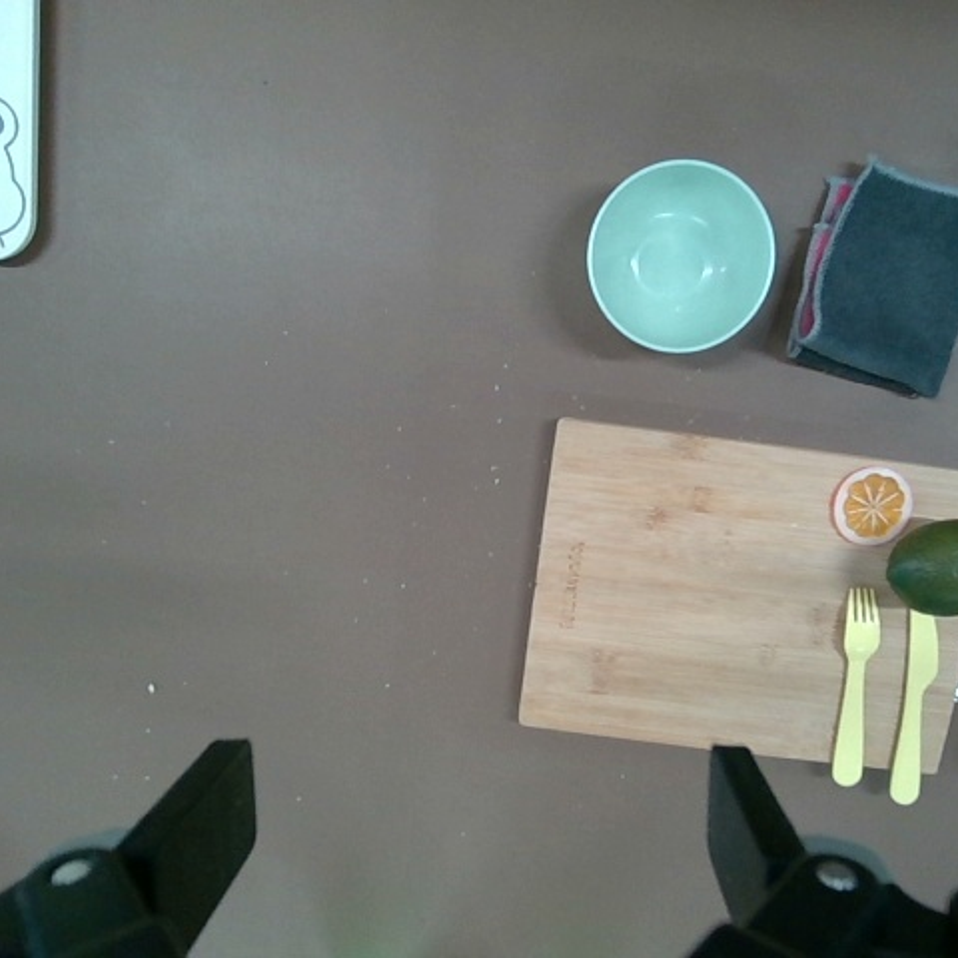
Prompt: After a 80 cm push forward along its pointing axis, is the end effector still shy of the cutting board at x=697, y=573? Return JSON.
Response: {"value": false}

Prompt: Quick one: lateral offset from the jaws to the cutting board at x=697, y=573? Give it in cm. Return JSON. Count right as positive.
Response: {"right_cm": 13.1}

